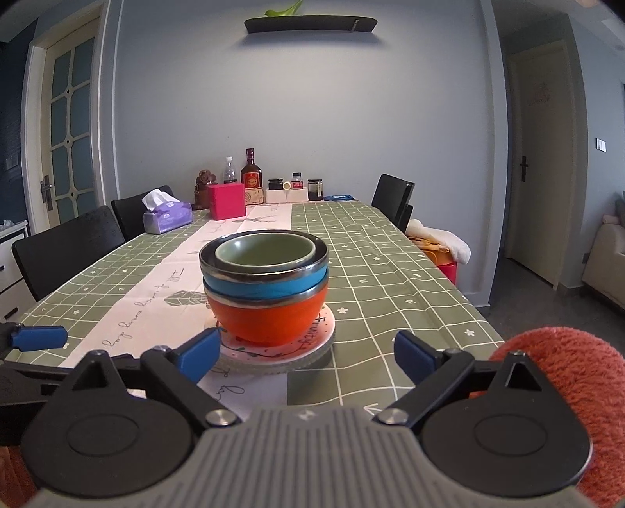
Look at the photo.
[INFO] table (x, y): column 391, row 273
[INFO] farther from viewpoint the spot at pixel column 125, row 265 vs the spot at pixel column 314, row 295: The spot at pixel column 125, row 265.
